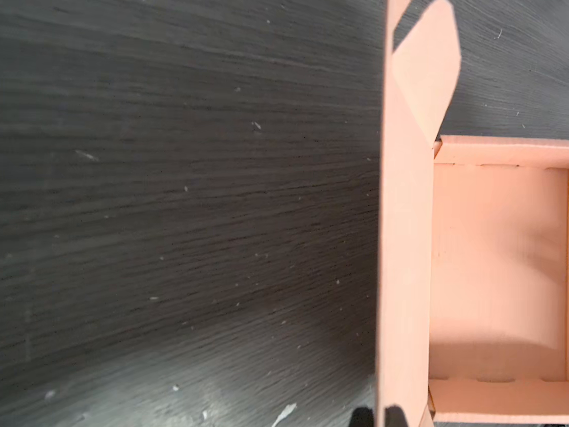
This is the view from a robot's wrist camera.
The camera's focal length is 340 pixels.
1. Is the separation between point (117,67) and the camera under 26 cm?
yes
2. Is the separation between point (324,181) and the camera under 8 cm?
no
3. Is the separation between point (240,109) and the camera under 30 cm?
yes
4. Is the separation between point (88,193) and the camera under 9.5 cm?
no
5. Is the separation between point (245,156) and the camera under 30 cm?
yes
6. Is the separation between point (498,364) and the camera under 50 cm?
yes
